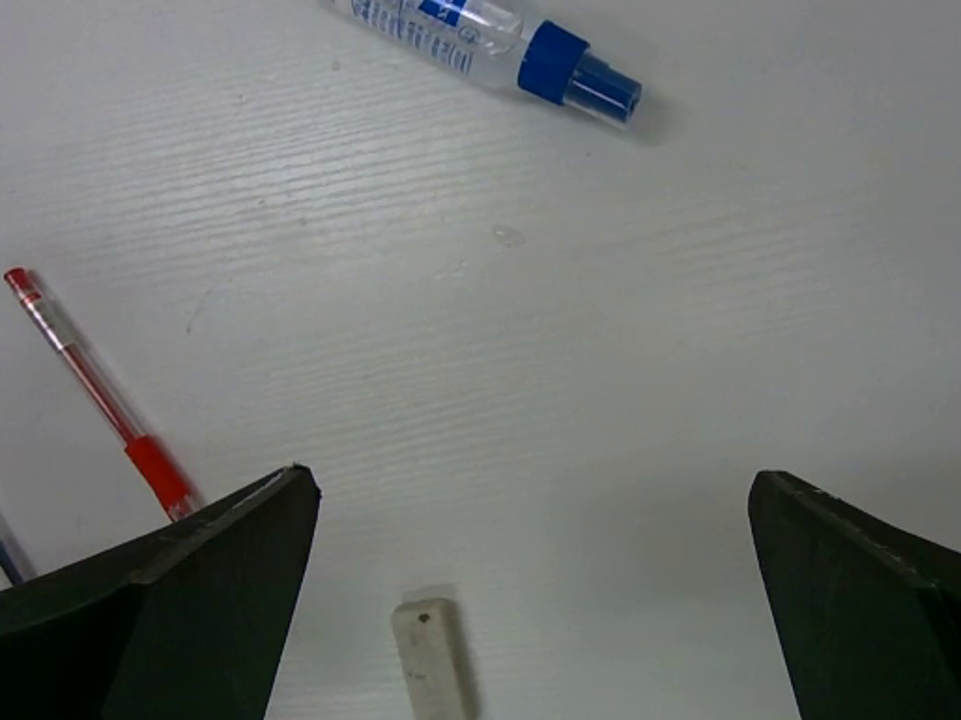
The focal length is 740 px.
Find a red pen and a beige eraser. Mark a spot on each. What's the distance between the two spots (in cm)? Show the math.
Red pen: pixel (105, 401), depth ≈ 28.9 cm
Beige eraser: pixel (434, 670), depth ≈ 27.7 cm
Gap in the image plane ≈ 16.6 cm
Depth gap = 28.9 − 27.7 = 1.2 cm
Straight-line distance = √(gap in the image plane² + depth gap²) = √(16.6² + 1.2²) = 16.6 cm
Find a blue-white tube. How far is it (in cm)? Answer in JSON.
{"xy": [460, 27], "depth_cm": 23.1}
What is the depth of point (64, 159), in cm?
28.3
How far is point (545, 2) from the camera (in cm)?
25.3
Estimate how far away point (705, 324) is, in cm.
25.8
